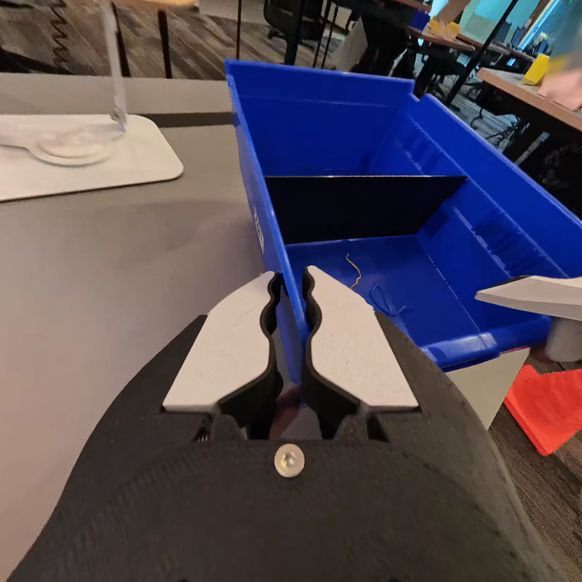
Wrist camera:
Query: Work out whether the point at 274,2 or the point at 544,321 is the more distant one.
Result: point at 274,2
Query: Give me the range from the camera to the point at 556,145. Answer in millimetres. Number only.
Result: 1888
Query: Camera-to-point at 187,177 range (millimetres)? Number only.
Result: 336
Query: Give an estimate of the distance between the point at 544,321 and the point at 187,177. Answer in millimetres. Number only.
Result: 403
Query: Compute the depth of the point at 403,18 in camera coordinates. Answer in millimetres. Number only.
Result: 2026
